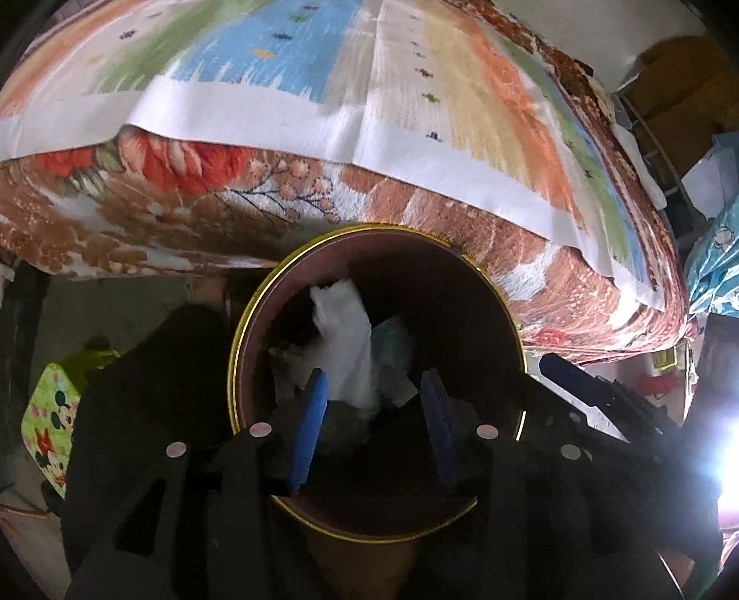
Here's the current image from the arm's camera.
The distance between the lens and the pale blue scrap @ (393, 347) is 371 millimeters.
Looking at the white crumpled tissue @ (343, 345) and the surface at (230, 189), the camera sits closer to the surface at (230, 189).
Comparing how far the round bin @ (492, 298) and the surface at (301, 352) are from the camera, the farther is the surface at (301, 352).
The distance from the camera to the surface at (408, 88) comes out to 195 millimeters.
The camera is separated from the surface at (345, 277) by 280 millimeters.
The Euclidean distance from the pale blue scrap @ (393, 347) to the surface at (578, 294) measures 253 millimeters.
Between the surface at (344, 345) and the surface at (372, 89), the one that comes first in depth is the surface at (372, 89).
